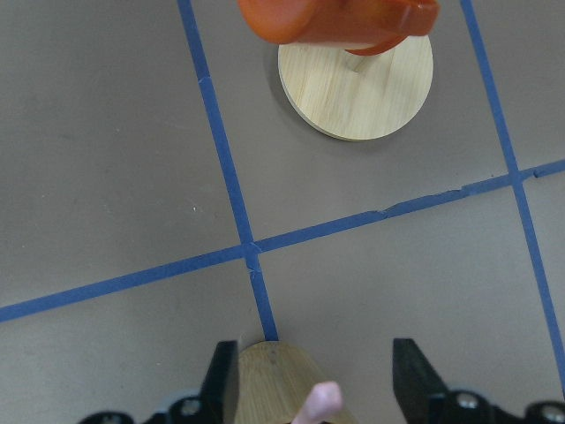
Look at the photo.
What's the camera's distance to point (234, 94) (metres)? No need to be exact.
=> around 0.32 m
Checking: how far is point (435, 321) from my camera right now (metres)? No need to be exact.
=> around 0.34 m
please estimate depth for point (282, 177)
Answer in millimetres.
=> around 322 mm
